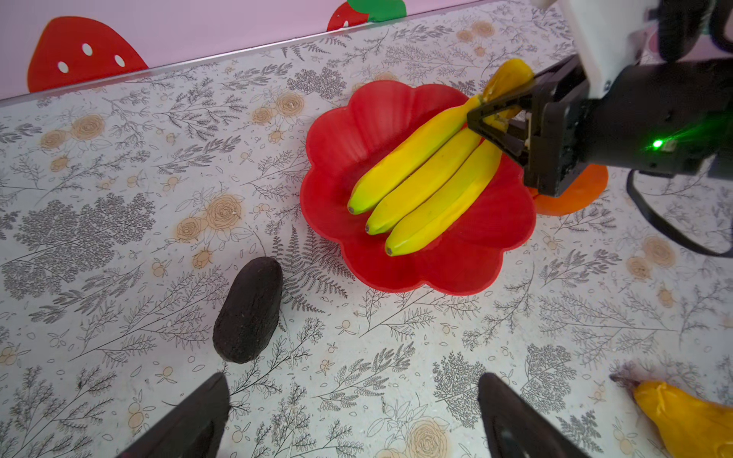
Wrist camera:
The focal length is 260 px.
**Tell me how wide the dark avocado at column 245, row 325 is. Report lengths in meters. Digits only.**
0.049

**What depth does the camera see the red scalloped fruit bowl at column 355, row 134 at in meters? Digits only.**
0.308

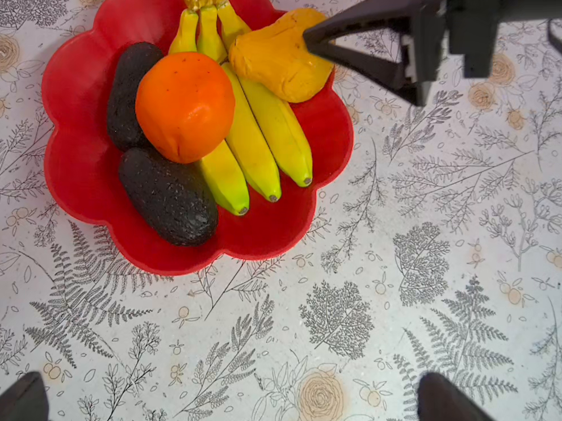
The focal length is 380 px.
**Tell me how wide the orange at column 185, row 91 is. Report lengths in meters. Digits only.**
0.074

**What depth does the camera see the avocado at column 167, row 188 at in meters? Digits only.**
0.283

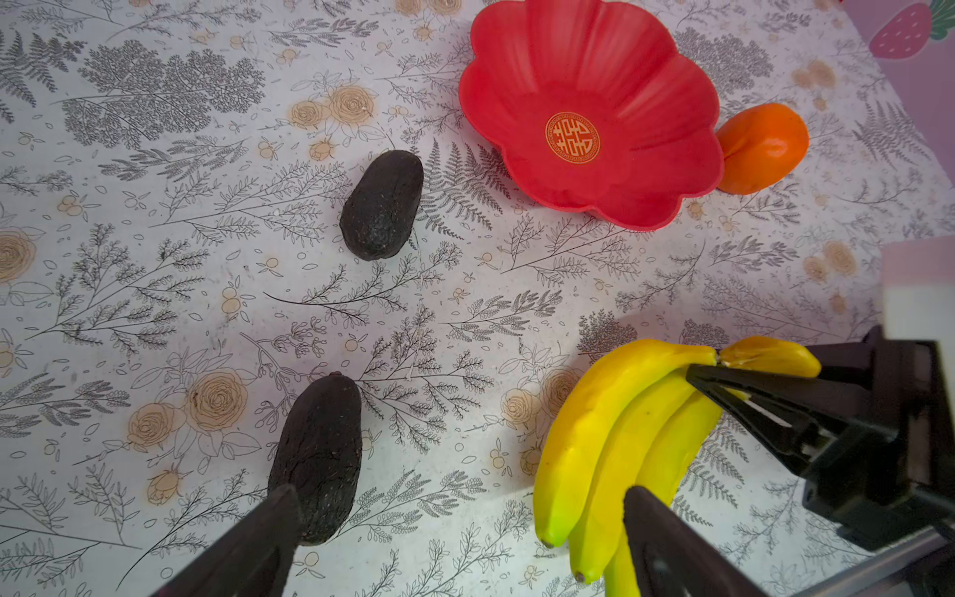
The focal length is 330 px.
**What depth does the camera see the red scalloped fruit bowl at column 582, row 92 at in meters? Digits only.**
0.344

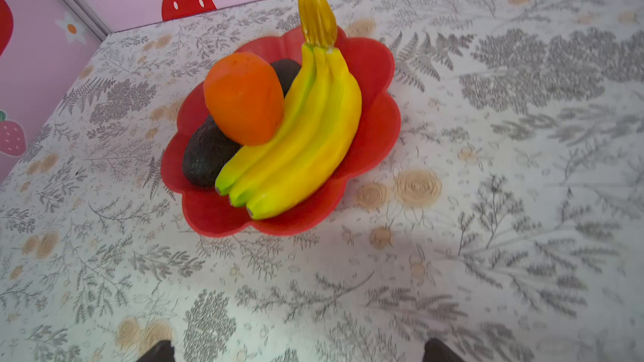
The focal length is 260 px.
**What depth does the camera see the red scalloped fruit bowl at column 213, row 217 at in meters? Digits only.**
0.235

